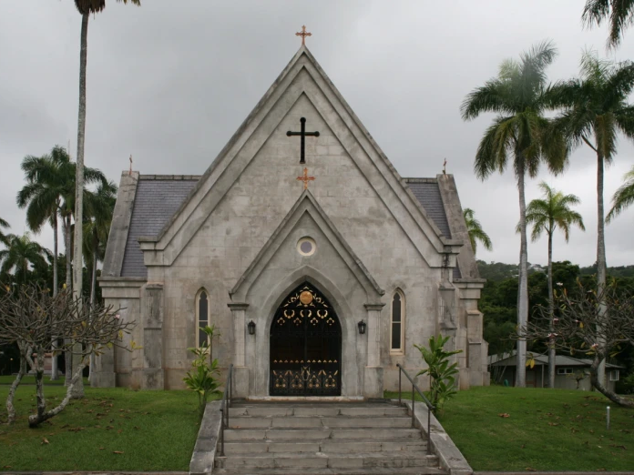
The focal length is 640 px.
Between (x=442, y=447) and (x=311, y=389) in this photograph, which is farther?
(x=311, y=389)

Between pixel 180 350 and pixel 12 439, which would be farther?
pixel 180 350

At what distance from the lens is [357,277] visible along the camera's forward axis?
1857cm

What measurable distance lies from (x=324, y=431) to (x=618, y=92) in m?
22.3

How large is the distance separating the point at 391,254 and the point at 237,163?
19.9 ft

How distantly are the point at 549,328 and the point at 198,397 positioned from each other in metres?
10.9

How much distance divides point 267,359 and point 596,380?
9.64 m

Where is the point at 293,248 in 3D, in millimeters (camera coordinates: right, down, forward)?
(-686, 336, 18731)

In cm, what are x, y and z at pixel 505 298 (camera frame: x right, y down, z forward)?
(1797, 579, 6078)

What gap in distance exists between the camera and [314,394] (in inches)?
728

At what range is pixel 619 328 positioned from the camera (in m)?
17.8

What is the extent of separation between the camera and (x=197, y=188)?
69.5ft

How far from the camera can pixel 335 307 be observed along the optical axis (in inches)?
739

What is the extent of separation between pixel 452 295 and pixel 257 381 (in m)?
7.18

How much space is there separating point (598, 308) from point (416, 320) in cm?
561

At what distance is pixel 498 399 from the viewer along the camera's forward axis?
20546mm

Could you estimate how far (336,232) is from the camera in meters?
18.7

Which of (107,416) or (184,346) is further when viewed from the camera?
(184,346)

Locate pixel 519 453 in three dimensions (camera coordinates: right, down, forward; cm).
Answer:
(467, 498, 1465)

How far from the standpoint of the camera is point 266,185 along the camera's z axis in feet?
71.2

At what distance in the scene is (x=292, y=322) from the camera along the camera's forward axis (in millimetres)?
19137
